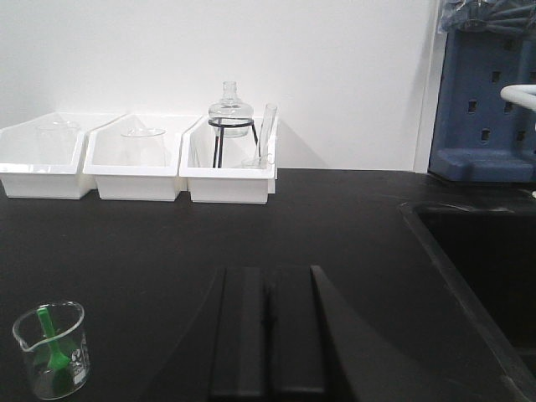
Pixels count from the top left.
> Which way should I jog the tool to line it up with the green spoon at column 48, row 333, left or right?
left
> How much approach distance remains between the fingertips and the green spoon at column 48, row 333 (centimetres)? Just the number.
16.7
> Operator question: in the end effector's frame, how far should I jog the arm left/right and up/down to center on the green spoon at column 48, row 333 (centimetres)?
17.1 left and 15.6 down
